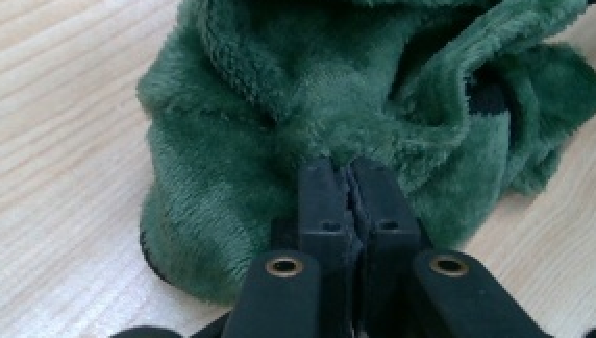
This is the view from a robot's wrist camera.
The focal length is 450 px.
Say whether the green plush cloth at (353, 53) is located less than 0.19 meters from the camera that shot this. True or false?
true

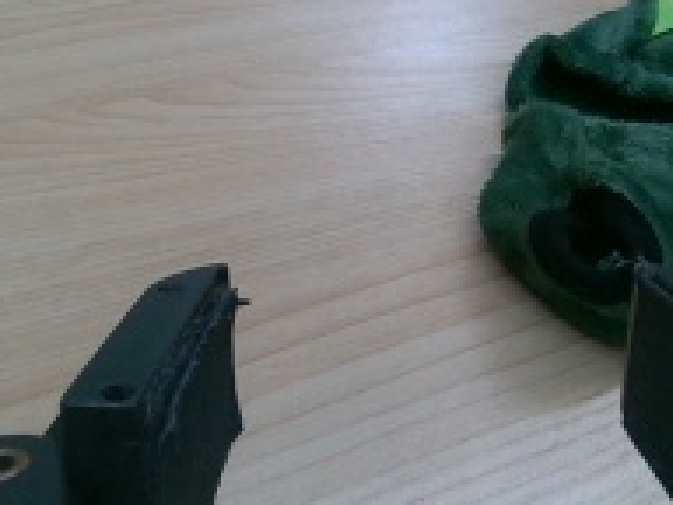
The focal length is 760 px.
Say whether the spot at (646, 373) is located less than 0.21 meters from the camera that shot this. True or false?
true

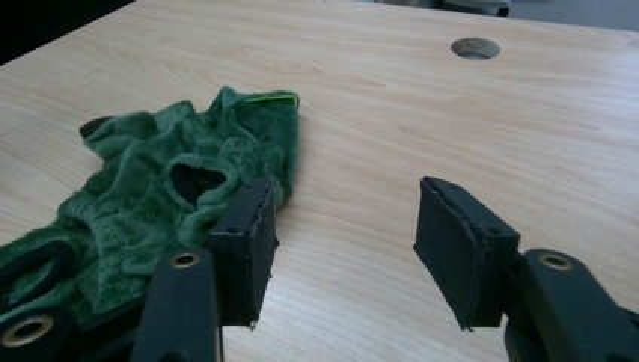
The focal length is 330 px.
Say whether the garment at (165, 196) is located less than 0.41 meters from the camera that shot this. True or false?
true

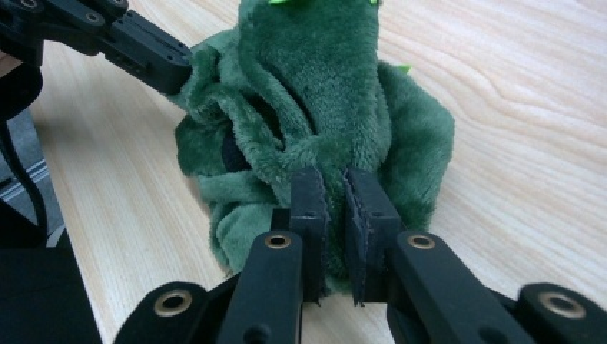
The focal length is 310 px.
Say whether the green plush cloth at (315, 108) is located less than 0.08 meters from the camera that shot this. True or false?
false

